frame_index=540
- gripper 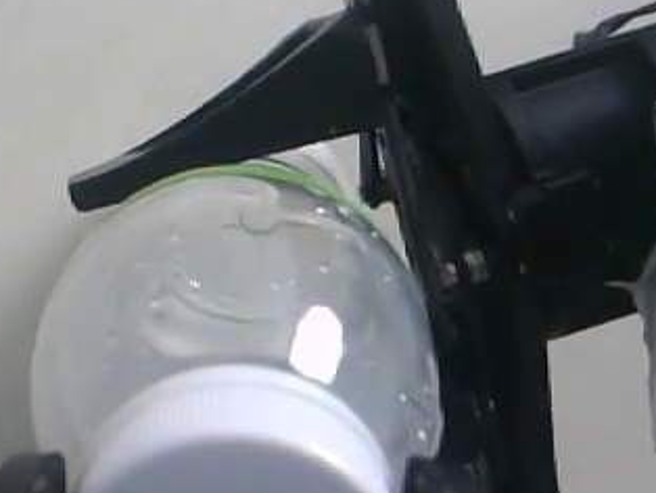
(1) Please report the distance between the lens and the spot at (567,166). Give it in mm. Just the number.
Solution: 221
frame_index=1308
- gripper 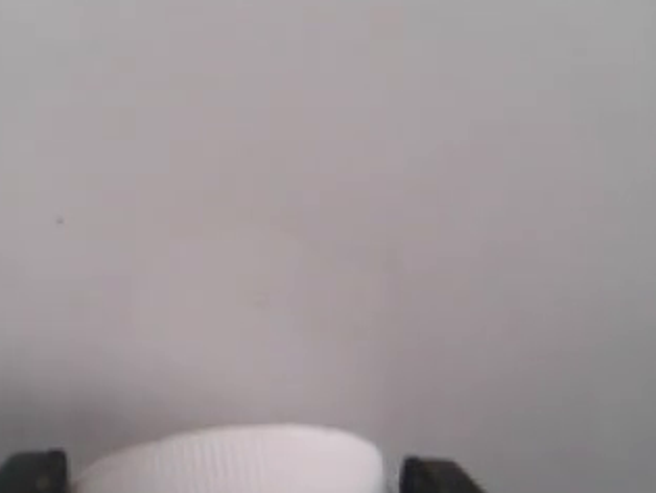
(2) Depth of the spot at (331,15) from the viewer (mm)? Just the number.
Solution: 109
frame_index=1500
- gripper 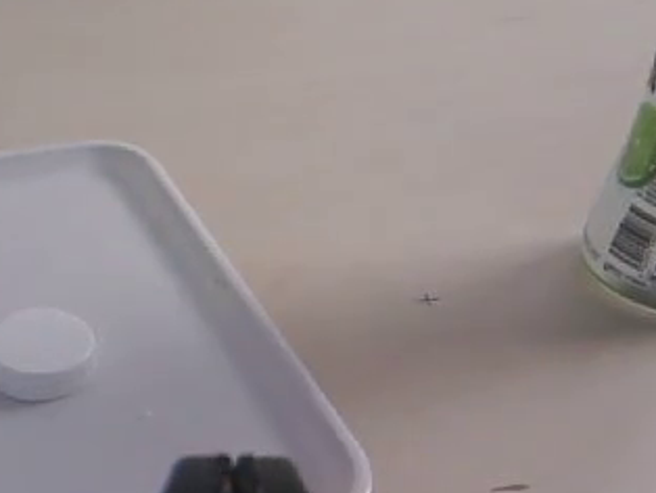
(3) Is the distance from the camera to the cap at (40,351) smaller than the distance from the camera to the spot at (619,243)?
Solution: yep
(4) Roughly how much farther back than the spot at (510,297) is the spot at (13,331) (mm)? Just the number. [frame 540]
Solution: 77
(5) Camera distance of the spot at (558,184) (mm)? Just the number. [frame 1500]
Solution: 545
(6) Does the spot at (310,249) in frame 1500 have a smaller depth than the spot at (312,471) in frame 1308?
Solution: nope
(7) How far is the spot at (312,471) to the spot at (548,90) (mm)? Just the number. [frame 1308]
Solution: 47
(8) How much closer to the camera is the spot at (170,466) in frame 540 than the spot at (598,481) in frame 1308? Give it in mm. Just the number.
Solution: 33
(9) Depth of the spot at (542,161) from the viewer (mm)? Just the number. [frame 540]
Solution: 221
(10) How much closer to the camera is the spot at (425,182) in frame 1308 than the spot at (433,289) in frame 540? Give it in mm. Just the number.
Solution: 125
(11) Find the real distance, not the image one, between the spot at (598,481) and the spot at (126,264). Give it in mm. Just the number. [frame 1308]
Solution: 67
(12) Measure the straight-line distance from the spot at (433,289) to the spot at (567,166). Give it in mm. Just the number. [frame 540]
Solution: 43
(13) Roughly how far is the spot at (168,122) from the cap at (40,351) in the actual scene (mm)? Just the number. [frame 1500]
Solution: 215
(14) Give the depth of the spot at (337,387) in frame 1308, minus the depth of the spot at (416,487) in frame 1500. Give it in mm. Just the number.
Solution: -230
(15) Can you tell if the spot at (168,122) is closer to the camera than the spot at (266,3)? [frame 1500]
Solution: yep
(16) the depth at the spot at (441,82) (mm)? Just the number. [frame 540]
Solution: 226
